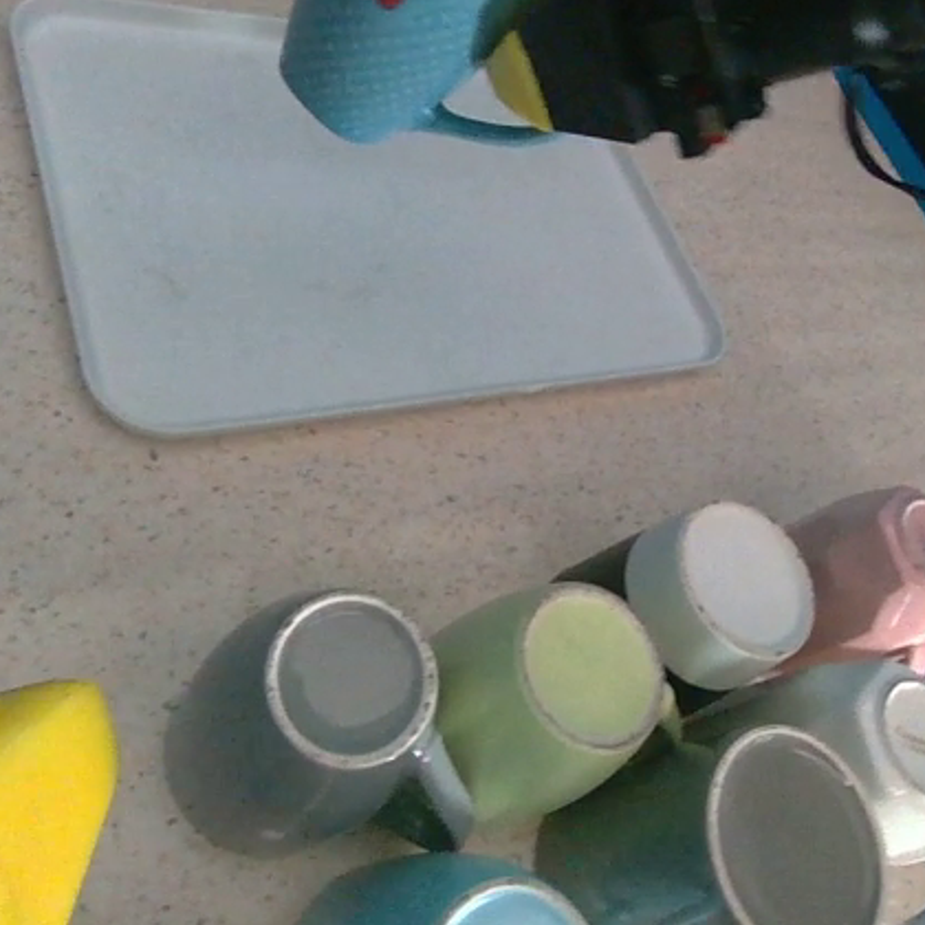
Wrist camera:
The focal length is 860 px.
Counting everything to the gripper's left as seen by the camera, is the blue flowered mug one of the things counted? yes
The grey tray at (318, 265) would fall on which page of a book spread, left or right, if the image is printed as-is? left
